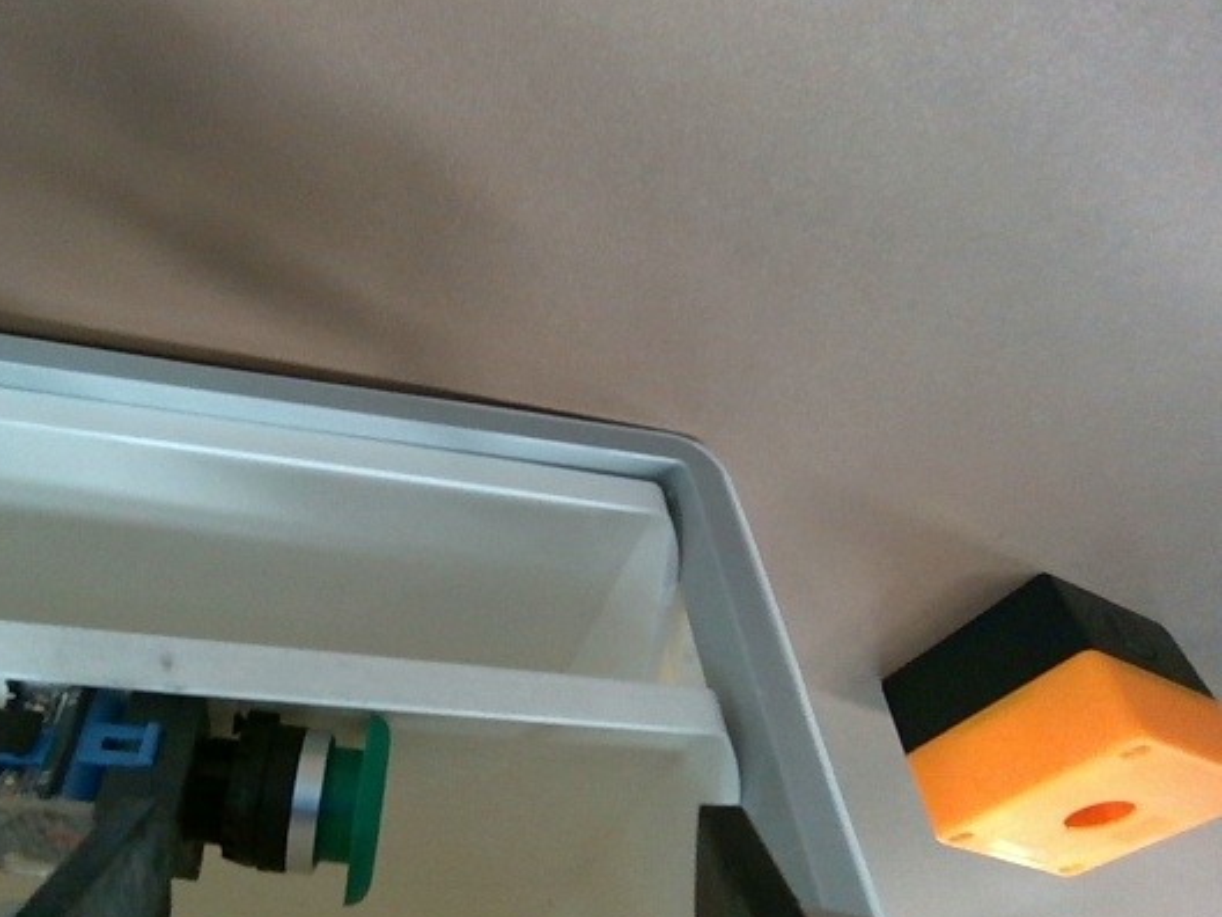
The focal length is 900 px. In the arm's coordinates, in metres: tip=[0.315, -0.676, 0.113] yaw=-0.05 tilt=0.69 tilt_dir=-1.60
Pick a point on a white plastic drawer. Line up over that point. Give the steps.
White plastic drawer: pixel (436, 691)
Where the gripper would land: (432, 854)
Error right in the picture ≈ 0.001 m
Error up in the picture ≈ 0.003 m
Picture right, in the arm's axes = (cos(yaw), sin(yaw)) = (cos(-0.05), sin(-0.05)) = (0.999, -0.050)
Picture up, in the arm's axes = (-sin(yaw), cos(yaw)) = (0.050, 0.999)
Move = error right × picture right + error up × picture up = 0.001 × (0.999, -0.050) + 0.003 × (0.050, 0.999) = (0.001, 0.003) m
New position = tip + move = (0.315, -0.676) + (0.001, 0.003) = (0.316, -0.673) m
Length of the move = √(0.001² + 0.003²) = 0.003 m
Lined up before the move (within 0.02 m)? 0.003 < 0.02, so yes
